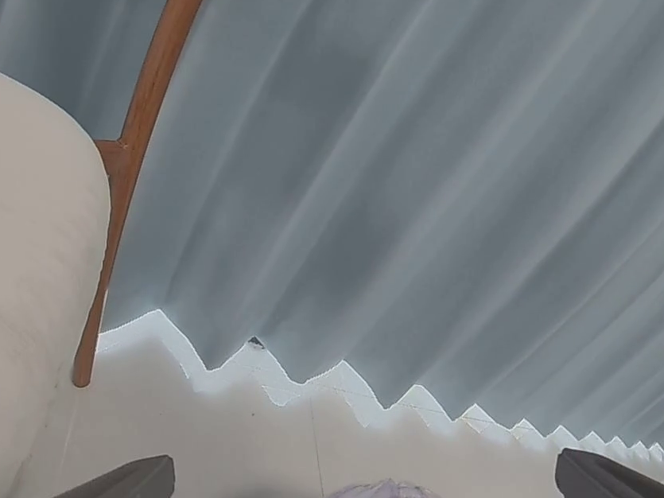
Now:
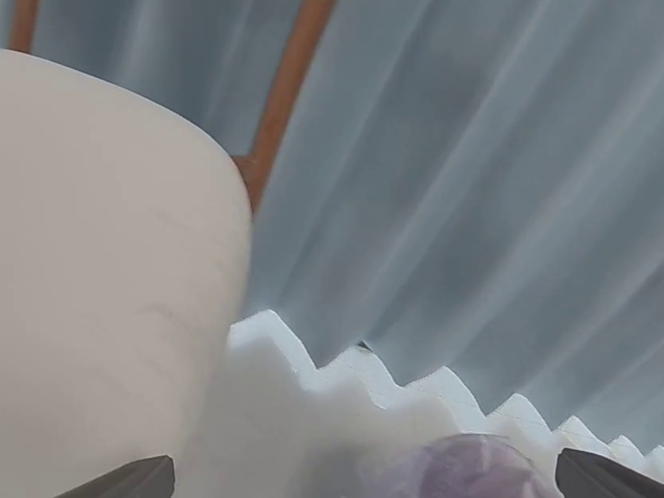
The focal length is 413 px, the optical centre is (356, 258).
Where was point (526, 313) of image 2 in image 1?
[419, 304]
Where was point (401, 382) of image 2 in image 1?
[297, 378]
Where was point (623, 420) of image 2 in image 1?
[521, 403]
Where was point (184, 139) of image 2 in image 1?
[41, 121]
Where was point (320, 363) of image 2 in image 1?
[211, 363]
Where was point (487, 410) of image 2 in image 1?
[386, 403]
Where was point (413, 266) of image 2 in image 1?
[302, 259]
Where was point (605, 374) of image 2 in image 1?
[500, 360]
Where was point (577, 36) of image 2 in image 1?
[470, 27]
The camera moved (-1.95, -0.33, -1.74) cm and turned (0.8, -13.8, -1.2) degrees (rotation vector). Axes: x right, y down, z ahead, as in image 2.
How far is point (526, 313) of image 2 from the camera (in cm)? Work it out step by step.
Match in image 1: (419, 304)
Lens distortion: too large to triangulate
Depth by eye ≈ 71.9 cm
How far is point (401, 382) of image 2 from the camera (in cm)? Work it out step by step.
Match in image 1: (297, 378)
Lens distortion: small
Corrected for the turn = (297, 378) rotated by (-0.8, 13.8, 1.2) degrees = (394, 383)
Shift in x = 394 - 401 = -7 px, too small to triangulate
Depth by eye ≈ 74.5 cm
